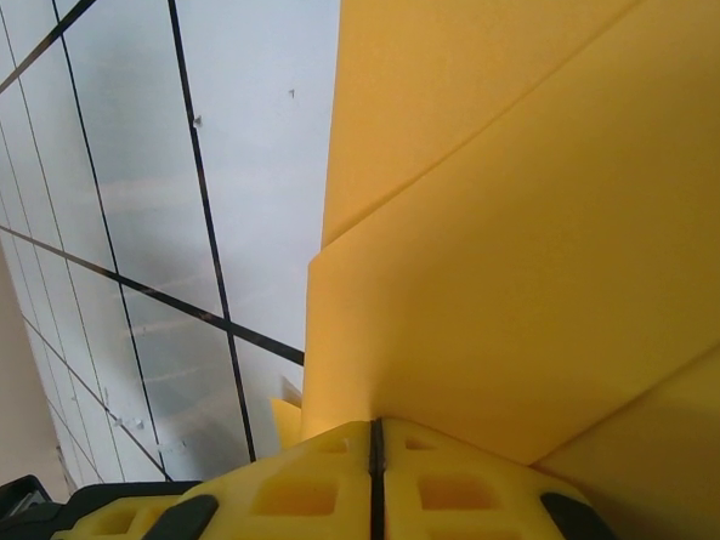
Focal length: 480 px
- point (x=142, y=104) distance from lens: 5.7 in
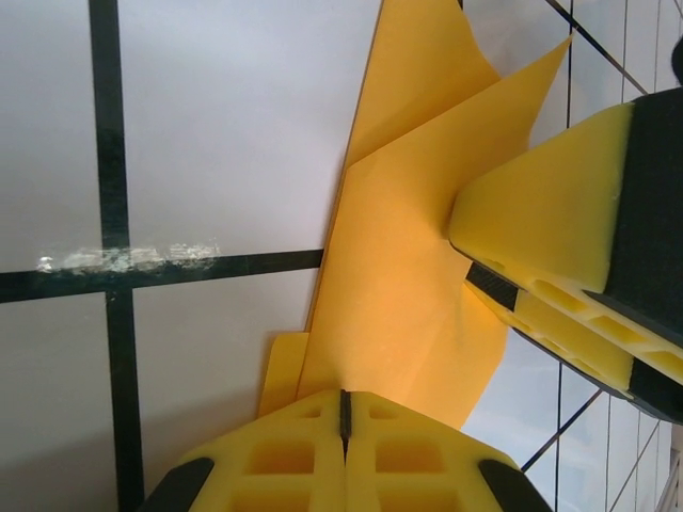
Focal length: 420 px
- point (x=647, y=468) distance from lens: 15.5 in
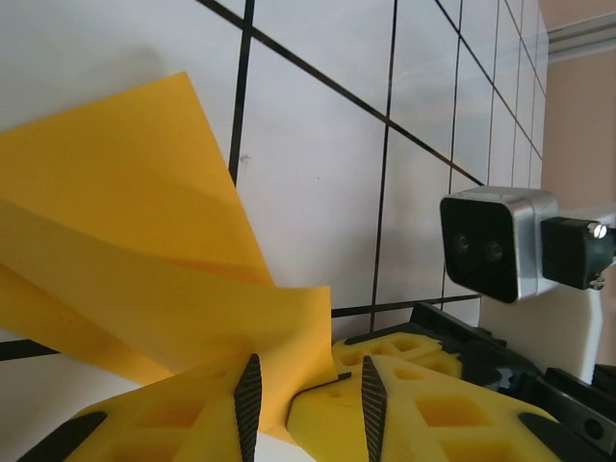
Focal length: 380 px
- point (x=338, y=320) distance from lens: 6.9 in
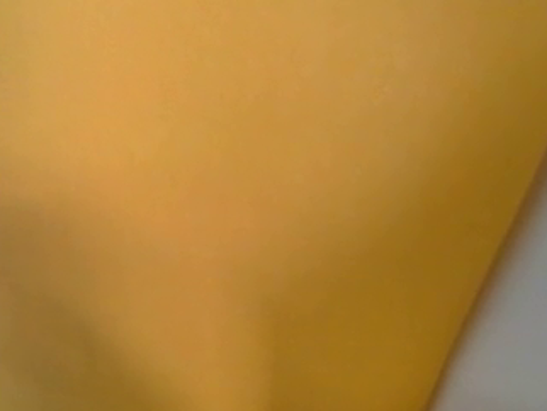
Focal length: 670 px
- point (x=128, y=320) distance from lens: 4.2 in
